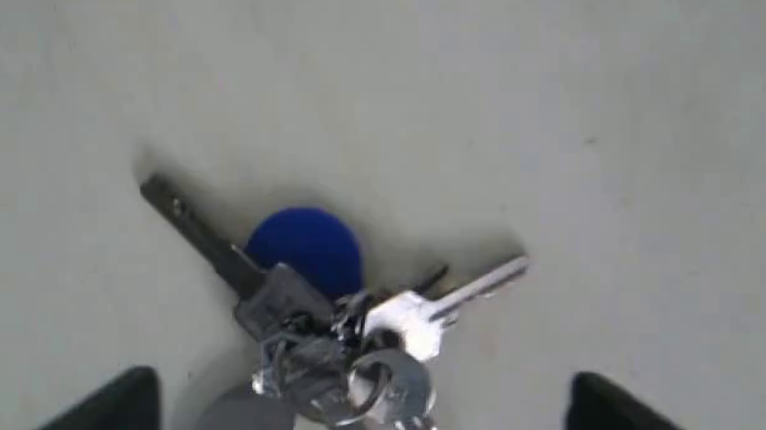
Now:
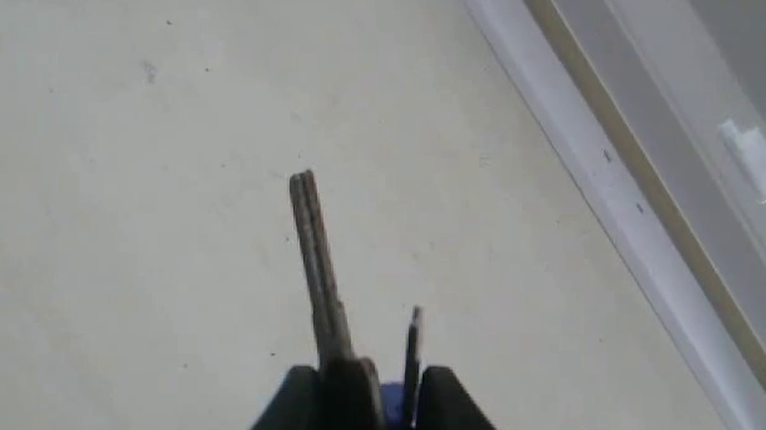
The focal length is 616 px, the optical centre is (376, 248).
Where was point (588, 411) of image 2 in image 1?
out of view
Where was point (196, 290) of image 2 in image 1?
[493, 52]
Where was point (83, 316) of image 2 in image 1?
[349, 76]
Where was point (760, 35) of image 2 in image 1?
out of view
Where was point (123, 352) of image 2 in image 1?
[396, 131]
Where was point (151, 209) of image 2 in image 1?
out of view
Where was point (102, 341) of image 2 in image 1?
[371, 113]
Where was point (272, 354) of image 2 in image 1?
[590, 154]
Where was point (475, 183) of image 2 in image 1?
out of view
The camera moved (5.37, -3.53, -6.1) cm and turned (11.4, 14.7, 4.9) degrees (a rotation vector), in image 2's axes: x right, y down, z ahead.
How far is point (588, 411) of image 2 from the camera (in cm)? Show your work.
In image 1: out of view, so can't triangulate
Depth ≈ 28.3 cm
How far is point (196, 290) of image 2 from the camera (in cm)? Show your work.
In image 1: (493, 52)
Lens distortion: small
Without the rotation = (493, 52) rotated by (-11.4, -14.7, -4.9) degrees = (321, 180)
Disparity in x = 321 − 196 = 125 px
Pixels from centre = 321 − 376 = -55 px
Depth = (focal length × move right − pixels from centre × move ahead) / disparity = (616 × 5.37 − (-55) × (-6.1)) / 125 = (3307.92 − 335.5) / 125 = 2972.42 / 125 = 23.8 cm
